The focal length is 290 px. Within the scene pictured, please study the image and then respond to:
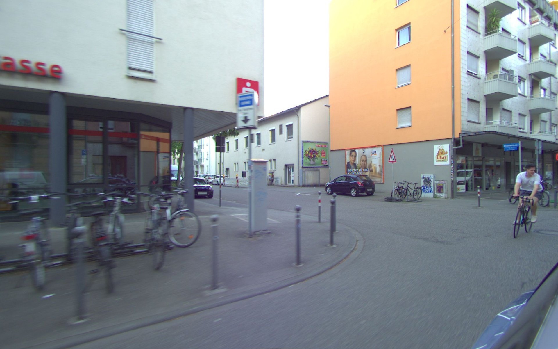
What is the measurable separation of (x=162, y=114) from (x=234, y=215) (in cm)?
414

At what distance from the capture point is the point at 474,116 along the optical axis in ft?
58.3

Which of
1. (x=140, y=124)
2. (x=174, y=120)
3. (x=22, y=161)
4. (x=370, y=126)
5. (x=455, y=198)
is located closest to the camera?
(x=22, y=161)

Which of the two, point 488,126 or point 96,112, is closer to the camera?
point 96,112

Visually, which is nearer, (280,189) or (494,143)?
(494,143)

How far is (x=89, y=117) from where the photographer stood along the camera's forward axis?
345 inches

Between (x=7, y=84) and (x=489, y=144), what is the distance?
2390 centimetres

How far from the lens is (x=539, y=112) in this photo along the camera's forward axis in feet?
79.1

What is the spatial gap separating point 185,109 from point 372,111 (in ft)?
55.8

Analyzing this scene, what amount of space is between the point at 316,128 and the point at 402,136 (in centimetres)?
1359

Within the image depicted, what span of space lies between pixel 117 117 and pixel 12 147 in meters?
2.78

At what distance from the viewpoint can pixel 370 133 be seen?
22267 mm

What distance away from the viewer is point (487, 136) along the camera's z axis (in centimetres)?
1747

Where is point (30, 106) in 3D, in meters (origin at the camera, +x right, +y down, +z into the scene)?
(-6.79, -1.72, 8.00)

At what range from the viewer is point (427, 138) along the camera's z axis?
60.7 feet

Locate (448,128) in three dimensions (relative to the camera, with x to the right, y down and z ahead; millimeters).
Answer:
(10427, -2458, 17366)

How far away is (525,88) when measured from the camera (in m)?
22.3

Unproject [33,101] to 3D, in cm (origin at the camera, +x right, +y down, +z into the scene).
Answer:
(-673, -185, 802)

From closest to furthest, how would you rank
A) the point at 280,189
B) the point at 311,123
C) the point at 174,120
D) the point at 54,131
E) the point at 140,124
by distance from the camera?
the point at 54,131 → the point at 174,120 → the point at 140,124 → the point at 280,189 → the point at 311,123

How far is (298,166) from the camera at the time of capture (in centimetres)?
3187

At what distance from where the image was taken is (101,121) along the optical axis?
899 cm

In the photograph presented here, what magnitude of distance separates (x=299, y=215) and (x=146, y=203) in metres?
6.04

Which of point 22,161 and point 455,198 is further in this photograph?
point 455,198
